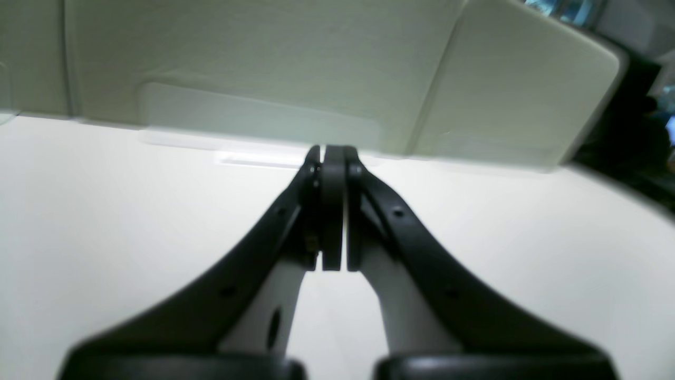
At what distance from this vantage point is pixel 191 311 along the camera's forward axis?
0.05m

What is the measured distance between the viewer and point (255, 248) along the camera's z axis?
0.07 meters

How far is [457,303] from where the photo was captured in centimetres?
5.5

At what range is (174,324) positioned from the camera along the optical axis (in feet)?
0.16

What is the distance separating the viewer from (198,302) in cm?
5.4

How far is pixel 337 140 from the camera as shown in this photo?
0.63m

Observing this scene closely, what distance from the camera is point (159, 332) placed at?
0.05 m

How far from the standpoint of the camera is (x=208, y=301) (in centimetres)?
5.4
